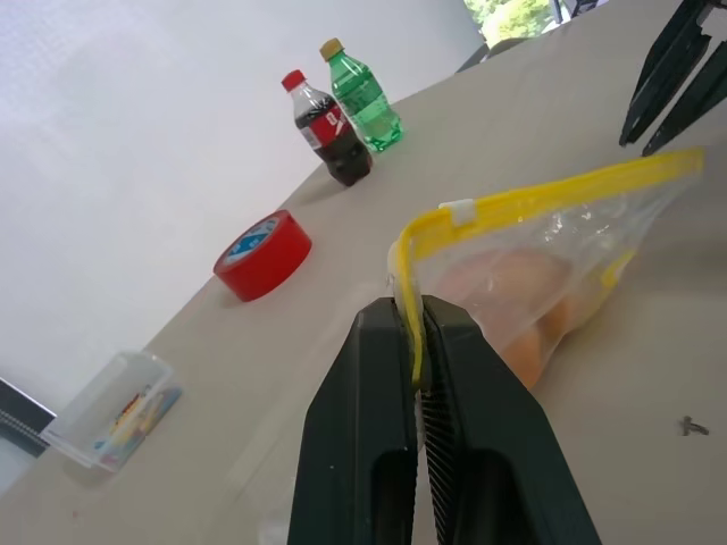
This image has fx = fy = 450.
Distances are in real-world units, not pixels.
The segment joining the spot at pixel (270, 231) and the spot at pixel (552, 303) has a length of 37.0 centimeters.
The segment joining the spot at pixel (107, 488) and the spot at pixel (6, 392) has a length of 40.3 centimeters.
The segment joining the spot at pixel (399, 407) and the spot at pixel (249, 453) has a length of 25.5 centimeters.
